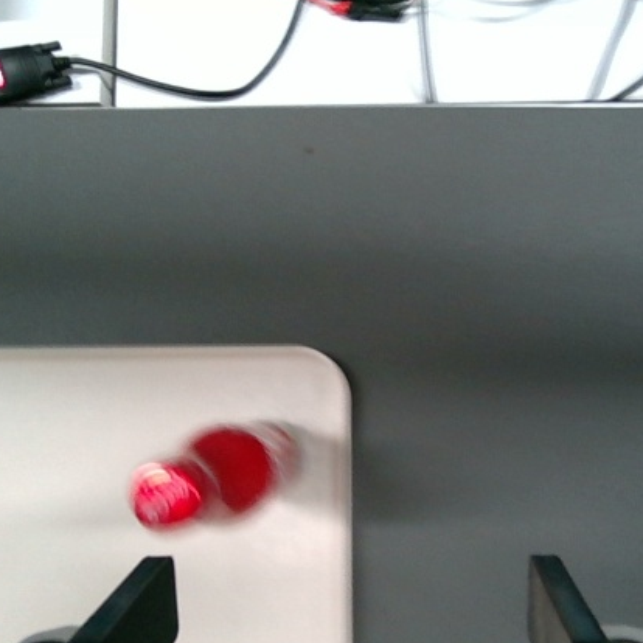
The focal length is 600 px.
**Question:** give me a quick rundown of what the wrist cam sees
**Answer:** A blurry red and clear object, possibly a small bottle, lies on a white tray on a dark grey surface, with cables along the top edge and dark gripper fingers at the bottom.

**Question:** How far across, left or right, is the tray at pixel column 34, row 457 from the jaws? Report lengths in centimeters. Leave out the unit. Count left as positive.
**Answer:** 23.5

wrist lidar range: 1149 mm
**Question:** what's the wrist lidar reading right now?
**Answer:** 1149 mm

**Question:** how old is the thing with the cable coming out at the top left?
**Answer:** Can't tell its age from a photo.

